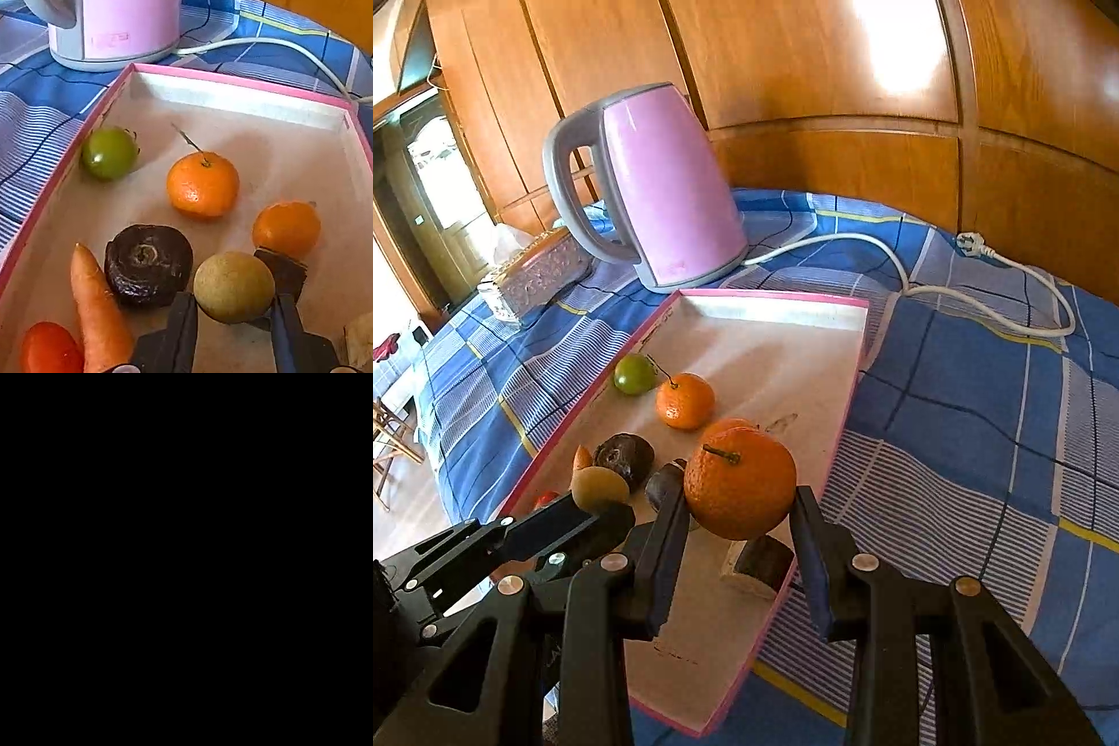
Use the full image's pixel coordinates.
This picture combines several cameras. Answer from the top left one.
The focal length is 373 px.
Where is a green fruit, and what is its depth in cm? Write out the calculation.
Position in the image: (108, 154)
Edge pixels: (98, 179), (120, 127)
Apparent size = √((120 − 98)² + (179 − 127)²) = 56 px
Real size ≈ 3.3 cm
Distance = focal length × real size / apparent size = 373 × 3.3 / 56 = 22.0 cm
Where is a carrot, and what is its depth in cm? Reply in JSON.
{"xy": [96, 316], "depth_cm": 13.5}
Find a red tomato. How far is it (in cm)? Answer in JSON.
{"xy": [50, 358], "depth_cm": 11.8}
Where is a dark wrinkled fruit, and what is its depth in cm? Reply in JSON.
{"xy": [148, 265], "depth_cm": 15.7}
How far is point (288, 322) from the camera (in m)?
0.101
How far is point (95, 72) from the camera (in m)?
0.319
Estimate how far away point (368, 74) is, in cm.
42.0
